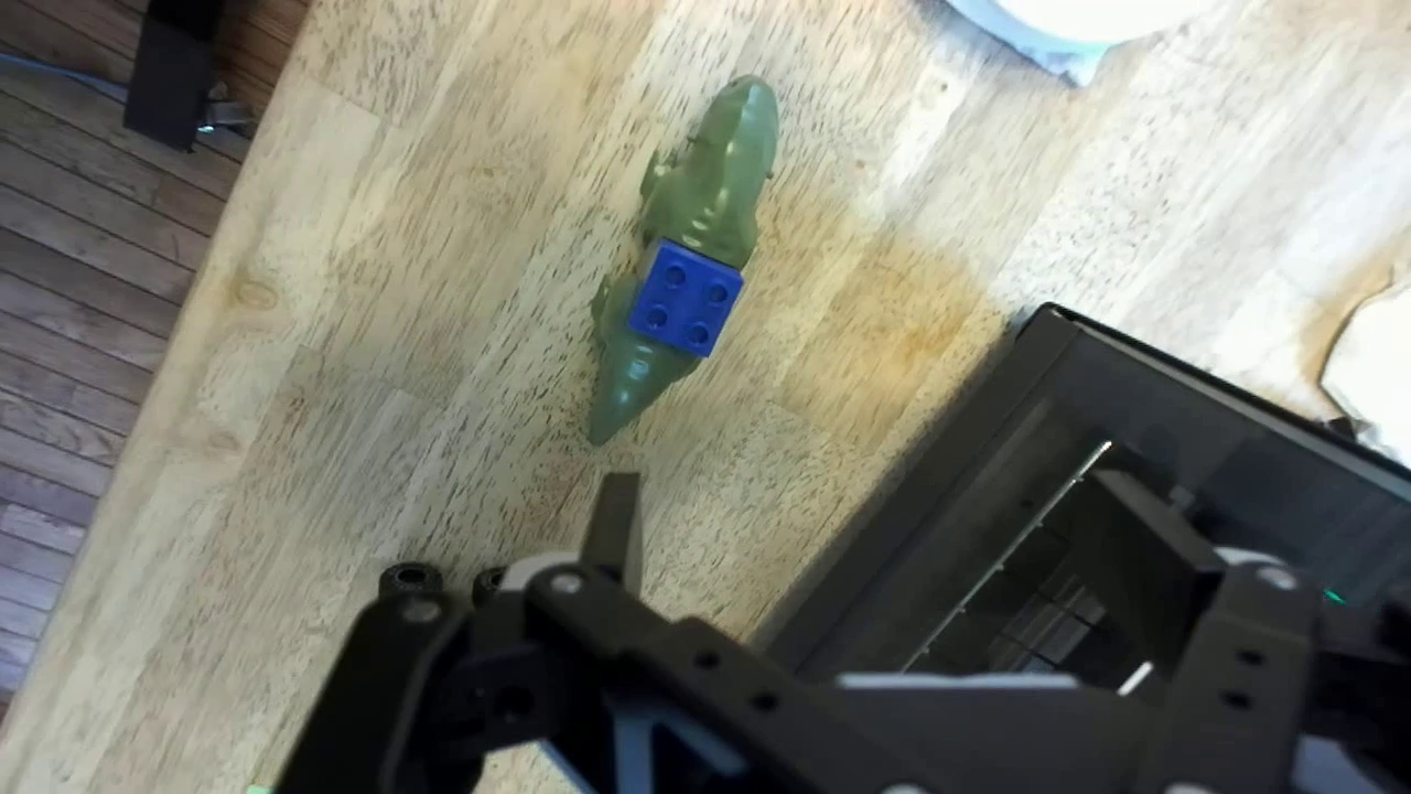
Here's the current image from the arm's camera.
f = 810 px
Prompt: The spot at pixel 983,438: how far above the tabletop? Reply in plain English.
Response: It's 4.3 cm up.

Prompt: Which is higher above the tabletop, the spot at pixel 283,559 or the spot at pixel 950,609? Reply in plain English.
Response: The spot at pixel 950,609 is higher.

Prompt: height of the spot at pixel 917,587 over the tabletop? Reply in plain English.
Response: Its height is 6.2 cm.

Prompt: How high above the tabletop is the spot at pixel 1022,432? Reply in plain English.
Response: Its height is 5.7 cm.

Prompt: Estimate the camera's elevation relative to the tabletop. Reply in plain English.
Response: The camera is at 34.9 cm.

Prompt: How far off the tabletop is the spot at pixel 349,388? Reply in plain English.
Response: It's 0.0 cm up.

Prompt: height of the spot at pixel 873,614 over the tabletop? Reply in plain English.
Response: Its height is 5.6 cm.

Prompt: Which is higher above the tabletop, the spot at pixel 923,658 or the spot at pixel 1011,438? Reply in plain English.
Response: The spot at pixel 923,658 is higher.

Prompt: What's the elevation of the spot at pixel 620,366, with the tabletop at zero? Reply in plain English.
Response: It's 4.7 cm up.

